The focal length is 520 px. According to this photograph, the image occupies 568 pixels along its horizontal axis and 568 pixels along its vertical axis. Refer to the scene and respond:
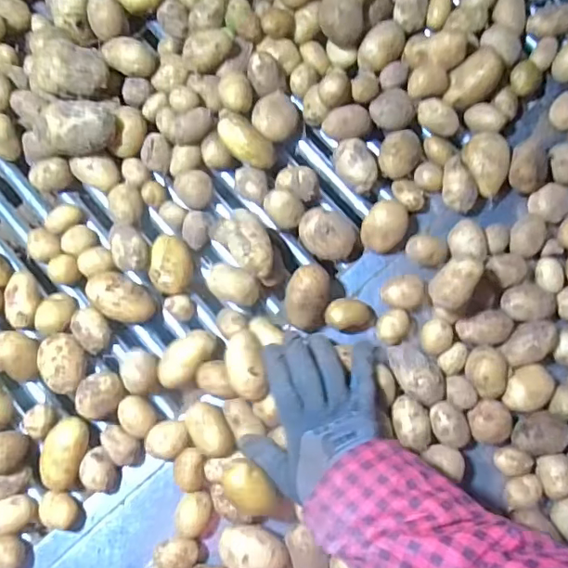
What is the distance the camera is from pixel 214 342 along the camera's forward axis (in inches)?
21.41

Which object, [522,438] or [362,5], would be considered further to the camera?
[362,5]

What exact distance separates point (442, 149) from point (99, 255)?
400 mm

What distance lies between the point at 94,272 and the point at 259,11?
360 millimetres

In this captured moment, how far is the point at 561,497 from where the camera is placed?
20.45 inches

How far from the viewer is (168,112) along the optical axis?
0.584 metres

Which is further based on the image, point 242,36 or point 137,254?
point 242,36

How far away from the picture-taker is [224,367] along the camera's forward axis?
51.3cm

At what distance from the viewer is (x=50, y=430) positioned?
531mm

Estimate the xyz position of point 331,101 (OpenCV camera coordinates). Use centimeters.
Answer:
(5.2, -19.9, 57.1)

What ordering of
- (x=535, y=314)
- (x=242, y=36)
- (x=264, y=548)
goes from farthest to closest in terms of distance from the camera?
(x=242, y=36), (x=535, y=314), (x=264, y=548)

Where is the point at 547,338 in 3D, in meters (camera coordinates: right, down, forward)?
(0.271, 0.056, 0.539)

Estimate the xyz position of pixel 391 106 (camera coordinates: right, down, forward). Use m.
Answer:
(0.119, -0.197, 0.579)

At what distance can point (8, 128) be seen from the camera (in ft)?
1.908

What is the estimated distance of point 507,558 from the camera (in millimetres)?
377

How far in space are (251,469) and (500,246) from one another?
353 millimetres

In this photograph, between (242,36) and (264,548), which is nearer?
(264,548)

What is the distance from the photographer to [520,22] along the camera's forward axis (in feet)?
2.082

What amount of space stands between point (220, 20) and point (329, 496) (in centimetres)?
53.6

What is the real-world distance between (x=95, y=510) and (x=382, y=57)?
1.918 feet

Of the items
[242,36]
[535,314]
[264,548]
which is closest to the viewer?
[264,548]

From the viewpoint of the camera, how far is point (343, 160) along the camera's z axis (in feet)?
1.903

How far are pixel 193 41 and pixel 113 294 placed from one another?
0.294 m
